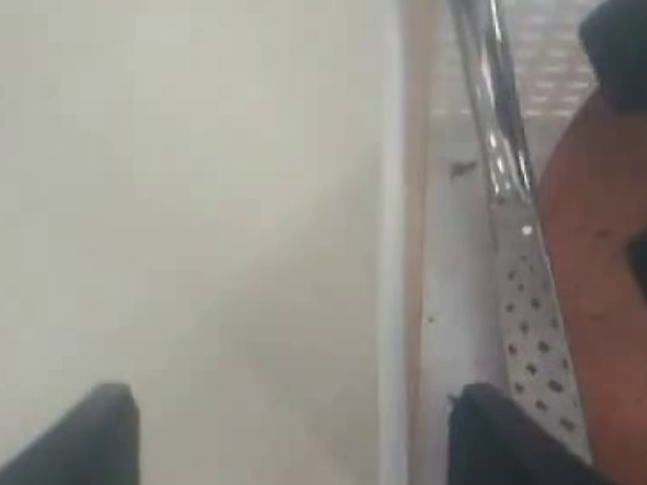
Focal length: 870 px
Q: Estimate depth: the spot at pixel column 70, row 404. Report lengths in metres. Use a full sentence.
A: The spot at pixel column 70, row 404 lies at roughly 0.246m from the camera.
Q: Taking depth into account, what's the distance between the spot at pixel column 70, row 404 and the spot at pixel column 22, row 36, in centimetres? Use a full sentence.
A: The vector from the spot at pixel column 70, row 404 to the spot at pixel column 22, row 36 has a length of 12.1cm.
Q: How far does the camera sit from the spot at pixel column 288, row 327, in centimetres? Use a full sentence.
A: In camera coordinates, the spot at pixel column 288, row 327 has a depth of 25.6cm.
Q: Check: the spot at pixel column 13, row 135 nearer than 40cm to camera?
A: Yes.
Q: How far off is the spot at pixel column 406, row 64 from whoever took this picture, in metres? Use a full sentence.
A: From where the picture was taken, the spot at pixel column 406, row 64 is about 0.184m away.
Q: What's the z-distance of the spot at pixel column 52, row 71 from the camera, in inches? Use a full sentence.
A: Looking through the camera, the spot at pixel column 52, row 71 is about 11.0in away.
